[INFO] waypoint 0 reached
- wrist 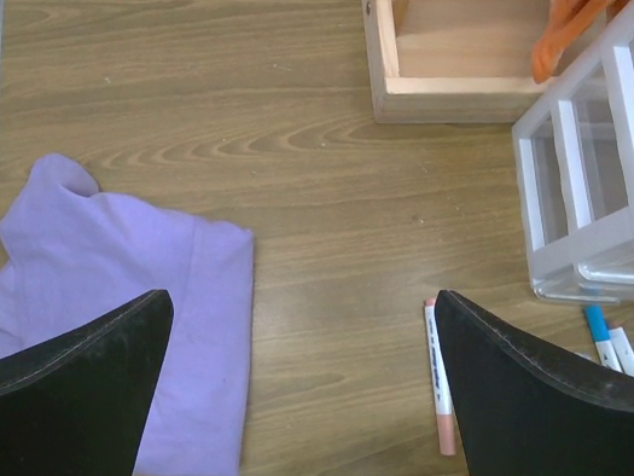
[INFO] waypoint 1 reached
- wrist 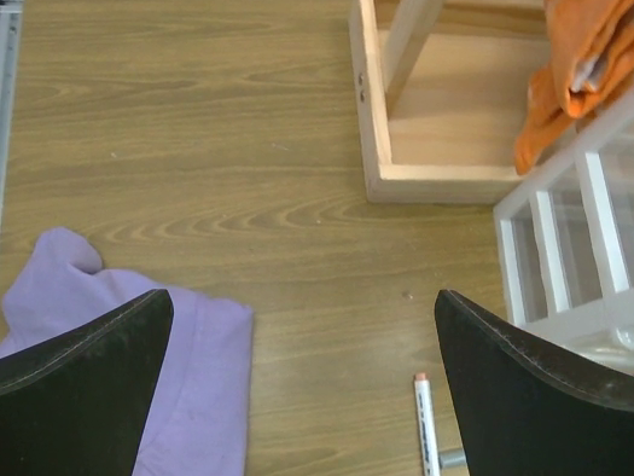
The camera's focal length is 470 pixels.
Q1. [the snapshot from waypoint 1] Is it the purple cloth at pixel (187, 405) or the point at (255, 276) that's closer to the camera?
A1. the purple cloth at pixel (187, 405)

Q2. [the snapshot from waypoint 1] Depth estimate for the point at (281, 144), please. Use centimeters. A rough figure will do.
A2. 49 cm

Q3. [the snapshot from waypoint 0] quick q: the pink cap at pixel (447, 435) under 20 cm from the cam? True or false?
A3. false

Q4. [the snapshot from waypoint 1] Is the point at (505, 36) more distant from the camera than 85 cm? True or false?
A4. false

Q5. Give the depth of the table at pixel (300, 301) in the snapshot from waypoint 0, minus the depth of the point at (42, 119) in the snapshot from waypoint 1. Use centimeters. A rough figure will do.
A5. -7 cm

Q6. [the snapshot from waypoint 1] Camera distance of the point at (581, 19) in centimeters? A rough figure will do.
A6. 30 cm

